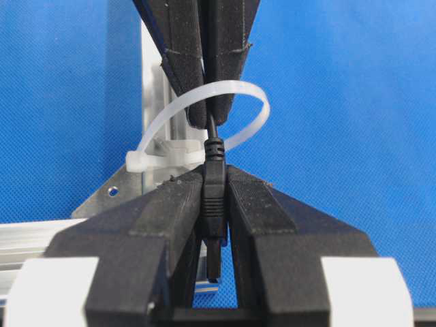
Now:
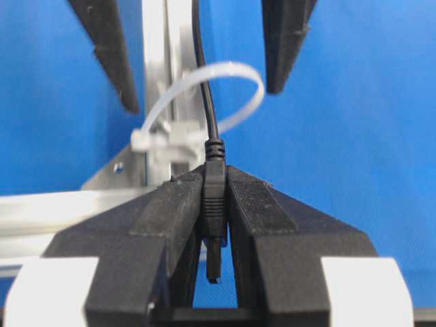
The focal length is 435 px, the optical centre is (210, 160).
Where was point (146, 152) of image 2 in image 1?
[142, 173]
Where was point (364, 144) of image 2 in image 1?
[376, 159]
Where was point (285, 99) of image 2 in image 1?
[292, 111]
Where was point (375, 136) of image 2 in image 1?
[388, 151]
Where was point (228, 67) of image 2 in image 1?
[231, 85]
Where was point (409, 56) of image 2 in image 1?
[423, 64]
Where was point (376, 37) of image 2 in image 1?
[388, 44]
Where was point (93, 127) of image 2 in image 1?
[87, 143]
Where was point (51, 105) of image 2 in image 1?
[42, 119]
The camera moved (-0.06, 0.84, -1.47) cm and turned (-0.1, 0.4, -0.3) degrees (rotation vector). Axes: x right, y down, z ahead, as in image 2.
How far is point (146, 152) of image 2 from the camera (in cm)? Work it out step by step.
In image 1: (142, 173)
Lens distortion: small
Without the rotation = (142, 173) rotated by (0.1, -0.4, 0.3) degrees = (139, 172)
Shift in y = 172 − 152 = 20 px
Pixels from centre = 172 − 160 = 12 px
Depth = (focal length × move down − pixels from centre × move ahead) / shift = (435 × 0.84 − 12 × (-1.47)) / 20 = (365.4 − (-17.64)) / 20 = 383.04 / 20 = 19.2 cm
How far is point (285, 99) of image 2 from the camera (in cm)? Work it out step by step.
In image 1: (292, 111)
Lens distortion: small
Without the rotation = (292, 111) rotated by (0.1, -0.4, 0.3) degrees = (289, 111)
Shift in y = 111 − 99 = 12 px
Pixels from centre = 111 − 160 = -49 px
Depth = (focal length × move down − pixels from centre × move ahead) / shift = (435 × 0.84 − (-49) × (-1.47)) / 12 = (365.4 − 72.03) / 12 = 293.37 / 12 = 24.4 cm
